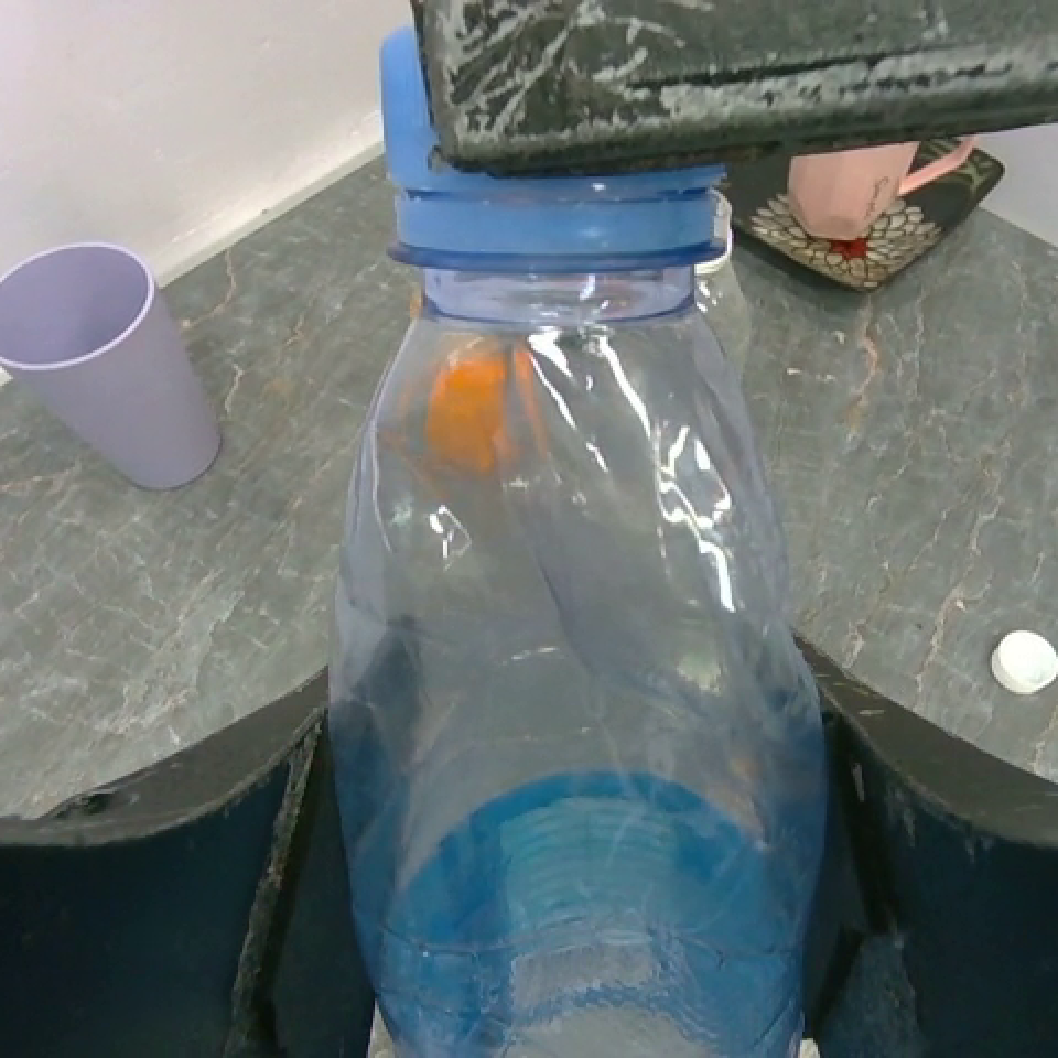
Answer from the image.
Which side of the translucent blue bottle at (578, 748) is the inner side, facing the lilac cup at (80, 325), in the image, left or right? left
Should the operator aim the camera further left or right to push the pink mug at (843, 188) out of the frame sooner? left
To drag the pink mug at (843, 188) away from the white cap at (1023, 660), should I pull it leftward in the picture? yes
Which of the white cap at (1023, 660) or the translucent blue bottle at (578, 748) could a straight wire from the camera reach only using the longer length? the white cap
Scanning the photo from top to bottom, do you reach the lilac cup at (80, 325) before the white cap at (1023, 660)? yes
If a scanner swept across the photo starting from its left edge, which would it reach first, the lilac cup at (80, 325) or the translucent blue bottle at (578, 748)? the lilac cup
